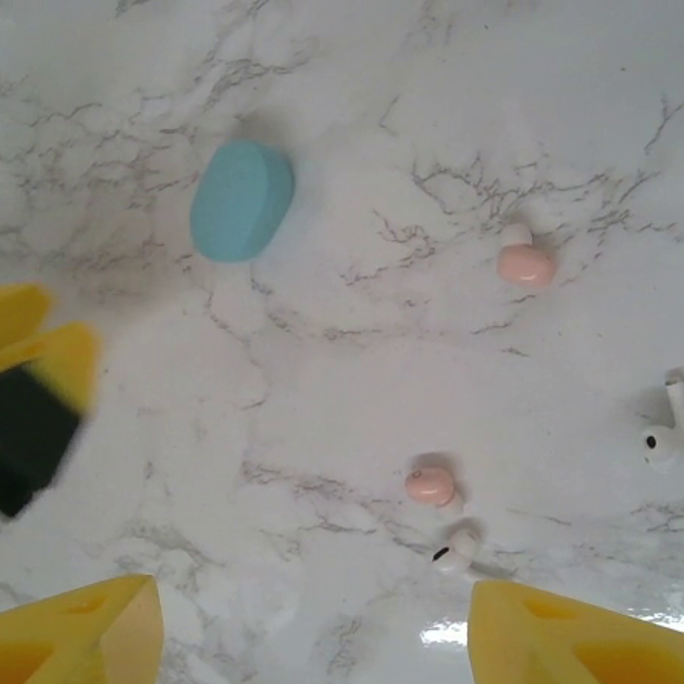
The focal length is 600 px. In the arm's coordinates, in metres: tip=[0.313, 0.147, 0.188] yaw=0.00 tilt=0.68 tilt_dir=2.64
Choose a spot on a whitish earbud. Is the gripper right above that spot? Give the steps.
Whitish earbud: at (669, 446)
Spot straight below the gripper: (577, 406)
Offset right in the picture ≈ 0.034 m
Offset up in the picture ≈ -0.007 m
Picture right, in the arm's axes = (cos(yaw), sin(yaw)) = (cos(0.00), sin(0.00)) = (1.000, 0.000)
Picture up, in the arm's axes = (-sin(yaw), cos(yaw)) = (0.000, 1.000)
Move = offset right * picture right + offset up * picture up = 0.034 * (1.000, 0.000) + (-0.007) * (0.000, 1.000) = (0.034, -0.007) m
New position = tip + move = (0.313, 0.147) + (0.034, -0.007) = (0.347, 0.140) m
Distance to move = sqrt(0.034^2 + (-0.007)^2) = 0.035 m
Lined up (within 0.02 m)? 0.035 >= 0.02, so no
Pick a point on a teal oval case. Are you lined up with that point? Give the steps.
Teal oval case: at (242, 200)
Spot straight below the gripper: (577, 406)
Offset right in the picture ≈ -0.144 m
Offset up in the picture ≈ 0.086 m
Picture right, in the arm's axes = (cos(yaw), sin(yaw)) = (cos(0.00), sin(0.00)) = (1.000, 0.000)
Picture up, in the arm's axes = (-sin(yaw), cos(yaw)) = (0.000, 1.000)
Move = offset right * picture right + offset up * picture up = -0.144 * (1.000, 0.000) + 0.086 * (0.000, 1.000) = (-0.144, 0.086) m
New position = tip + move = (0.313, 0.147) + (-0.144, 0.086) = (0.169, 0.233) m
Distance to move = sqrt((-0.144)^2 + 0.086^2) = 0.168 m
Lined up (within 0.02 m)? 0.168 >= 0.02, so no
